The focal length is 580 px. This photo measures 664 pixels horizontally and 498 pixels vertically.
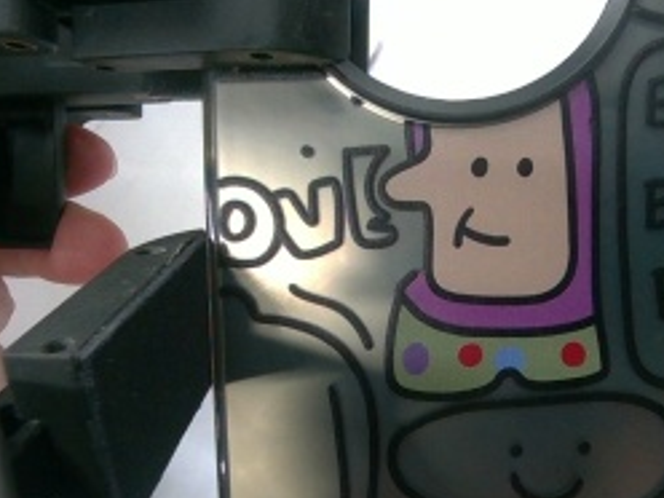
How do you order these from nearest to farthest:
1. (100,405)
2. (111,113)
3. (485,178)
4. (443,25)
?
(100,405) → (485,178) → (111,113) → (443,25)

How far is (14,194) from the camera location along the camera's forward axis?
0.130 meters

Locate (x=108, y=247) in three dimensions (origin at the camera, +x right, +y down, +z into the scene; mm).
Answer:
(-47, 0, 133)

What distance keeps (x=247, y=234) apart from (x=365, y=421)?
33mm

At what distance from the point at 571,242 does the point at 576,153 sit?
13mm

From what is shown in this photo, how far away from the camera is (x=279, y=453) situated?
0.288 ft

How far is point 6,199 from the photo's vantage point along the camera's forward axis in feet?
0.426

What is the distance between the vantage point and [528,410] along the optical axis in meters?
0.082

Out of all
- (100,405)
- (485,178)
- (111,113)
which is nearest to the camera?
(100,405)

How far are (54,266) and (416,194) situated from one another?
0.277 ft

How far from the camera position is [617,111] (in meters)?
0.082

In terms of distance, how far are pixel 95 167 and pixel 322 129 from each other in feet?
0.225

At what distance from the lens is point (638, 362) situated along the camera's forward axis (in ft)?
0.260

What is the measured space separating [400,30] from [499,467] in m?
0.300

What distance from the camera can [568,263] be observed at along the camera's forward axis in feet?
0.268

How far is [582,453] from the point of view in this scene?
0.081m

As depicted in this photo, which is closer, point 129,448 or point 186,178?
point 129,448

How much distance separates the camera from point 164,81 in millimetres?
110

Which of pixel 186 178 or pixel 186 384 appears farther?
pixel 186 178

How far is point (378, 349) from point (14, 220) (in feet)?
0.286

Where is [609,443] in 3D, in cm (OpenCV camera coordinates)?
(4.1, 2.9, 8.0)

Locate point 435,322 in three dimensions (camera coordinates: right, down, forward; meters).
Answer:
(0.015, 0.011, 0.085)

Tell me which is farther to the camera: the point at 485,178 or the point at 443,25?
the point at 443,25
